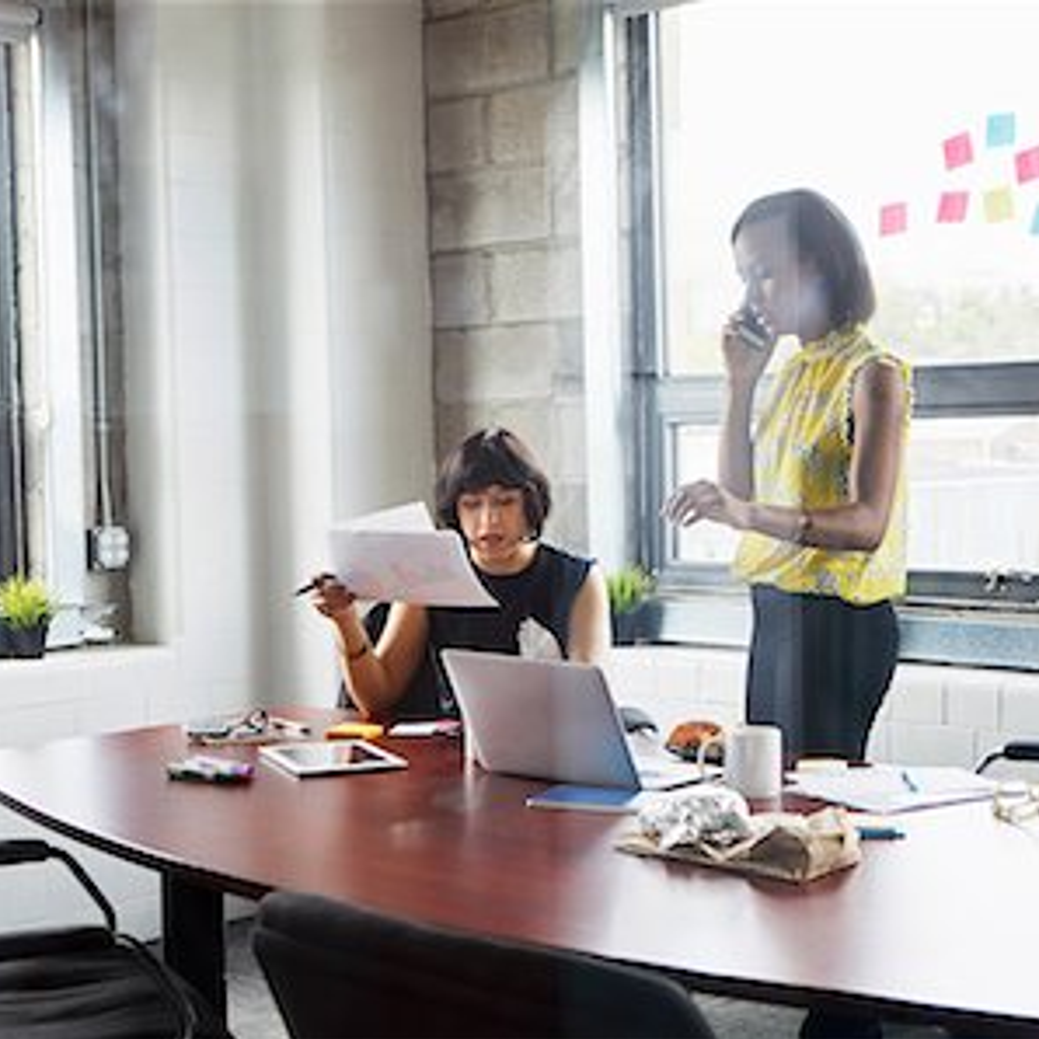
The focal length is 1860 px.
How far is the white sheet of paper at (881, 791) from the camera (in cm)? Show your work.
Edge pixels: (789, 786), (994, 792)
Real size ≈ 25.2 cm
Size in pixels = sqrt((994 - 789)^2 + (792 - 786)^2) = 205 px
Depth = focal length * real size / size in pixels = 1860 * 25.2 / 205 = 228.6 cm
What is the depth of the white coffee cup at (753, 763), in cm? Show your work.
Edge pixels: (755, 725), (755, 802)
Real size ≈ 9.5 cm
Size in pixels = 802 - 725 = 77 px
Depth = focal length * real size / size in pixels = 1860 * 9.5 / 77 = 229.5 cm
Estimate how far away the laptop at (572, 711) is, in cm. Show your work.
Edge pixels: (465, 751), (700, 776)
Real size ≈ 30.2 cm
Size in pixels = sqrt((700 - 465)^2 + (776 - 751)^2) = 236 px
Depth = focal length * real size / size in pixels = 1860 * 30.2 / 236 = 238.0 cm
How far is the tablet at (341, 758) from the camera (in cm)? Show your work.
Edge pixels: (266, 762), (395, 754)
Real size ≈ 18.2 cm
Size in pixels = sqrt((395 - 266)^2 + (762 - 754)^2) = 129 px
Depth = focal length * real size / size in pixels = 1860 * 18.2 / 129 = 262.4 cm
